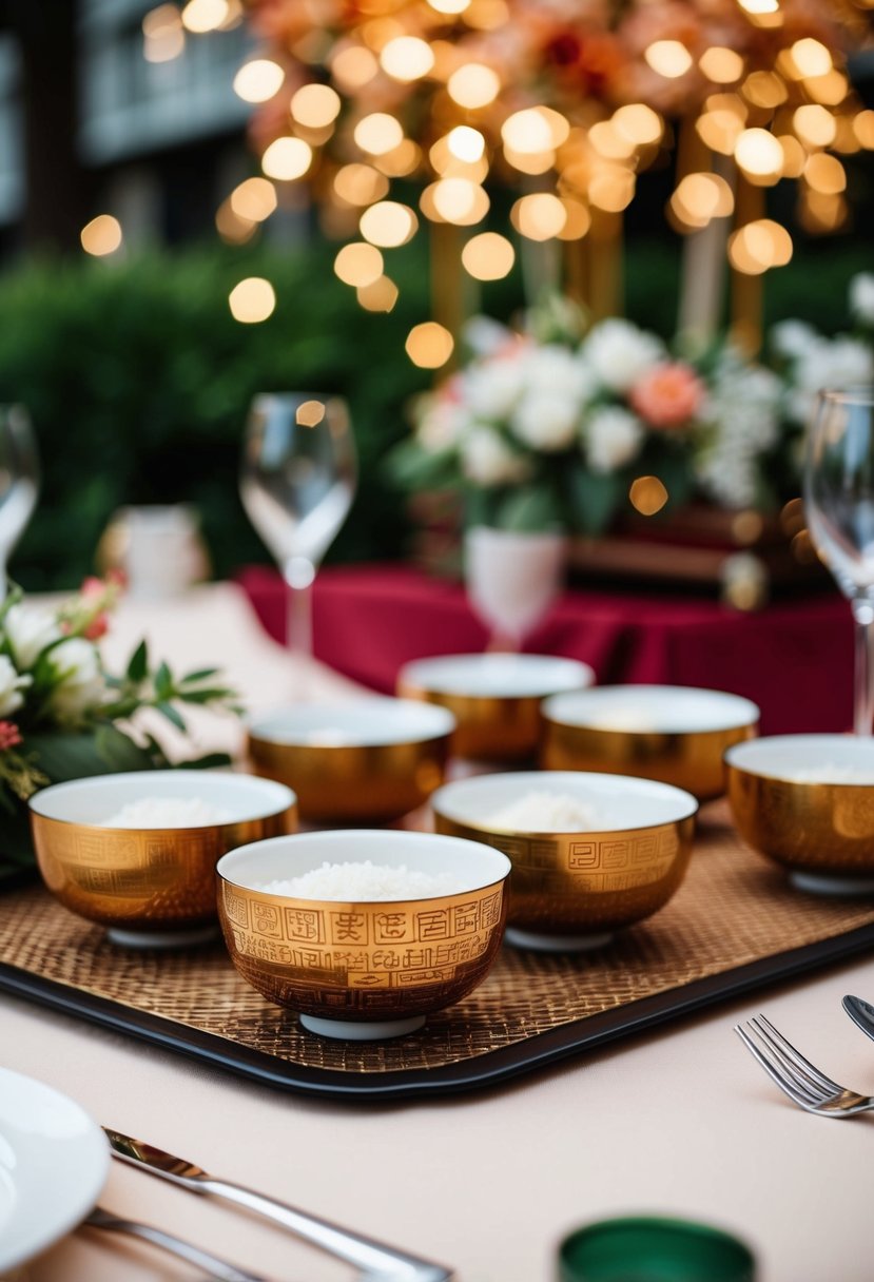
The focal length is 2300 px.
depth of the wine glass @ x=298, y=490 - 1.60 m
depth of the white flower bouquet @ x=594, y=426 - 1.89 m
depth of pixel x=529, y=45 - 1.91 m
depth of pixel x=338, y=947 - 1.09 m
depth of pixel x=333, y=800 - 1.37 m
depth of pixel x=358, y=602 - 1.97 m
